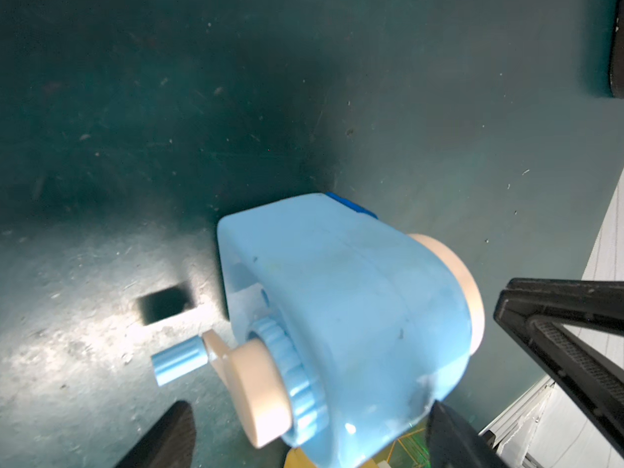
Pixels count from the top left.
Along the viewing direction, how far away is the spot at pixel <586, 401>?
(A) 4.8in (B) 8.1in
A
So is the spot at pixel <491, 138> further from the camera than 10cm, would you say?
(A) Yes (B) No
A
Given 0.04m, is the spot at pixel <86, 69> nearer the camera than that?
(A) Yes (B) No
B
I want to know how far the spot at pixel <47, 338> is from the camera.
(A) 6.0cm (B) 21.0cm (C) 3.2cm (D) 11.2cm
D
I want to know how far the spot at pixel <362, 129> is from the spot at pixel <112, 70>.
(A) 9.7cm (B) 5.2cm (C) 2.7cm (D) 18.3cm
A
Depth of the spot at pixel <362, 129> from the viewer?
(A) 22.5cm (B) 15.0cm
B
